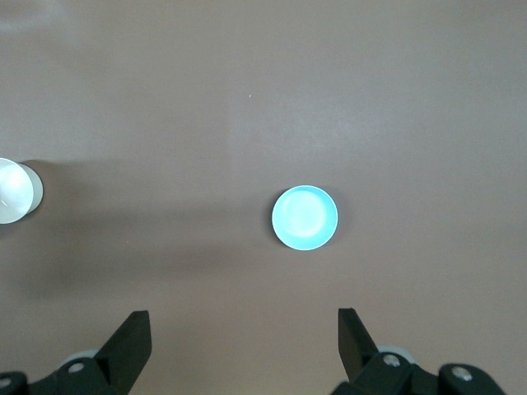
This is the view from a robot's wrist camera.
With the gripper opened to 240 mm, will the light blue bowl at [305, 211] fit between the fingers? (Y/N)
Y.
